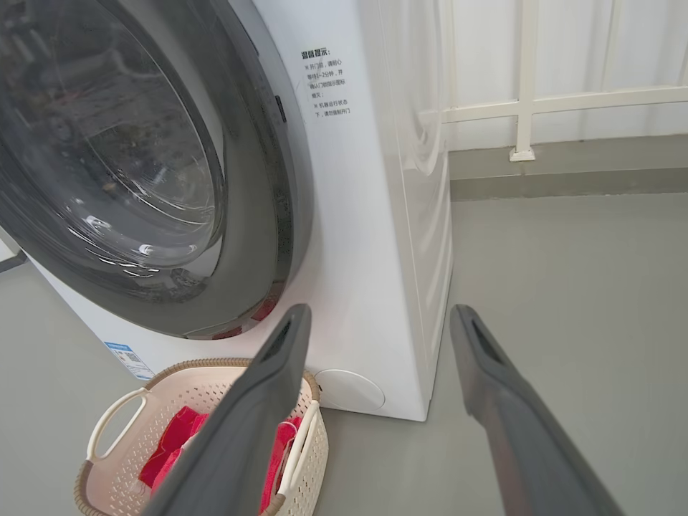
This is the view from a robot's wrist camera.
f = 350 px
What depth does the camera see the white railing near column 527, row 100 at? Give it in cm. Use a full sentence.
The white railing near column 527, row 100 is at a depth of 100.2cm.
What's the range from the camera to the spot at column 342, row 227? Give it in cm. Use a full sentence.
The spot at column 342, row 227 appears at a camera distance of 35.2cm.
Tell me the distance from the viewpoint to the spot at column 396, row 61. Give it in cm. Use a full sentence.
The estimated depth of the spot at column 396, row 61 from the camera is 32.5cm.
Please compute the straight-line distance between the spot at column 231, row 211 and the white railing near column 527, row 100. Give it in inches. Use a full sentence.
The direct distance between the spot at column 231, row 211 and the white railing near column 527, row 100 works out to 40.5in.
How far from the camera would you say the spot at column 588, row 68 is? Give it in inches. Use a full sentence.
The estimated depth of the spot at column 588, row 68 from the camera is 38.0in.
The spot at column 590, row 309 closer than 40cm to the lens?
no
